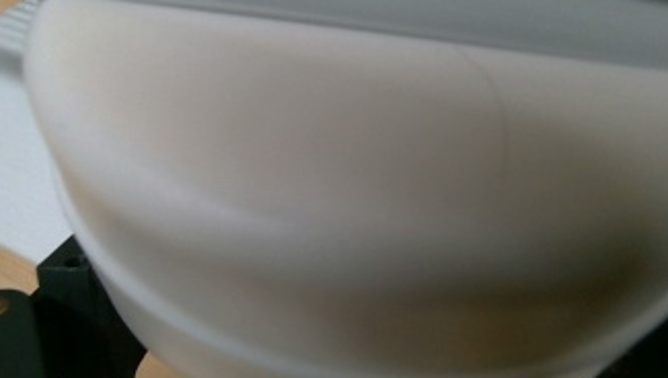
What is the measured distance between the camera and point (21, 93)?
0.736ft

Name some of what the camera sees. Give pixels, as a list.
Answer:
- cream bowl [366, 183]

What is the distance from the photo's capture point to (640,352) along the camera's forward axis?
2.95 inches

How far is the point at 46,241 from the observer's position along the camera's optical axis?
166 millimetres

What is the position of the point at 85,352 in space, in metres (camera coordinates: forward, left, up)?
(0.070, 0.041, -0.027)

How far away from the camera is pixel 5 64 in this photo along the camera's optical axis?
0.788ft

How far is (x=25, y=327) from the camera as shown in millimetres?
59

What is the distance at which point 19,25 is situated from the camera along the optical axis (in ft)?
0.875

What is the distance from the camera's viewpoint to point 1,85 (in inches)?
9.00

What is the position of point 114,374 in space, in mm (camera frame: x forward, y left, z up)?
(72, 37, -31)

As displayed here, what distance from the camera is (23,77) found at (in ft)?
0.764
